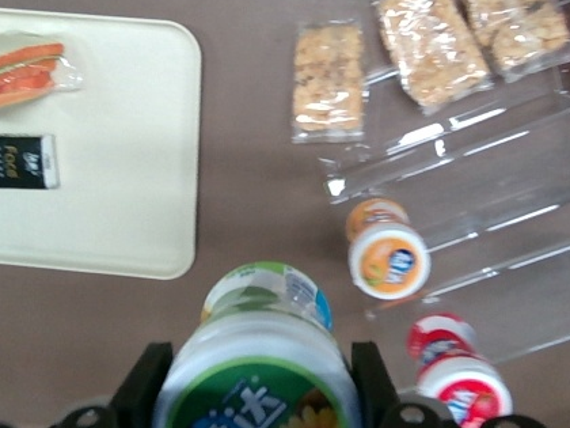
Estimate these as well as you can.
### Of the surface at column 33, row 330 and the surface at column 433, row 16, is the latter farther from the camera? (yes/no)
no

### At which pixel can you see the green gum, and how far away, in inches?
column 255, row 413, 5.3in

